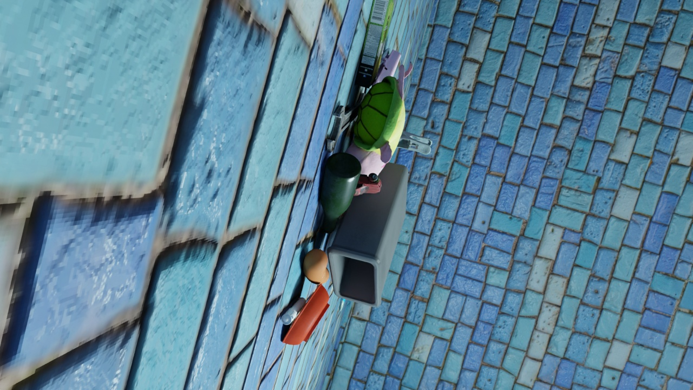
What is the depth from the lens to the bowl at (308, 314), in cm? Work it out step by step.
Edges: (325, 288), (290, 344)
Actual span across the view: about 11.7 cm
Span in pixels = sqrt((325 - 290)^2 + (344 - 288)^2) = 66 px
Focal length: about 500 px
Distance = focal length * actual span / span in pixels = 500 * 11.7 / 66 = 88.6 cm
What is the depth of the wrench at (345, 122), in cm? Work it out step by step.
Edges: (362, 89), (325, 147)
Actual span across the view: about 11.6 cm
Span in pixels = sqrt((362 - 325)^2 + (147 - 89)^2) = 69 px
Distance = focal length * actual span / span in pixels = 500 * 11.6 / 69 = 84.1 cm
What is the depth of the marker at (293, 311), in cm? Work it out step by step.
Edges: (304, 298), (282, 324)
Actual span across the view: about 5.8 cm
Span in pixels = sqrt((304 - 282)^2 + (324 - 298)^2) = 34 px
Distance = focal length * actual span / span in pixels = 500 * 5.8 / 34 = 85.3 cm
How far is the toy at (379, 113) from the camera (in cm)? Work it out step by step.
Edges: (401, 64), (370, 175)
Actual span across the view: about 20.3 cm
Span in pixels = sqrt((401 - 370)^2 + (175 - 64)^2) = 115 px
Distance = focal length * actual span / span in pixels = 500 * 20.3 / 115 = 88.3 cm
